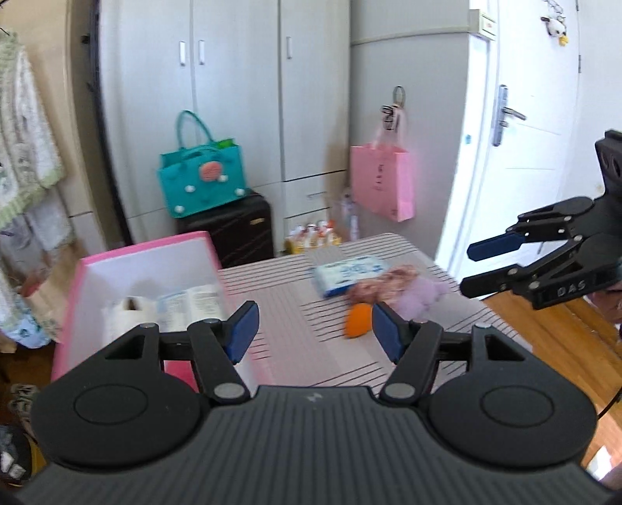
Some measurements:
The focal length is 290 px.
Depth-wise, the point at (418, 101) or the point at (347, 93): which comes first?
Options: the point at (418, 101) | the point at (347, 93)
the point at (418, 101)

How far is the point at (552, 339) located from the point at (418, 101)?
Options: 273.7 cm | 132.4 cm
132.4 cm

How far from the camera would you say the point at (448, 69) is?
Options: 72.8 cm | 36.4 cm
72.8 cm

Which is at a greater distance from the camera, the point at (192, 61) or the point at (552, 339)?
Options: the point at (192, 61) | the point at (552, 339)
the point at (552, 339)

